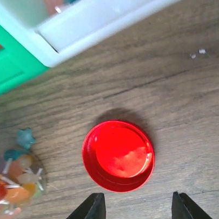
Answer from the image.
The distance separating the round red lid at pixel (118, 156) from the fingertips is 0.10 m.
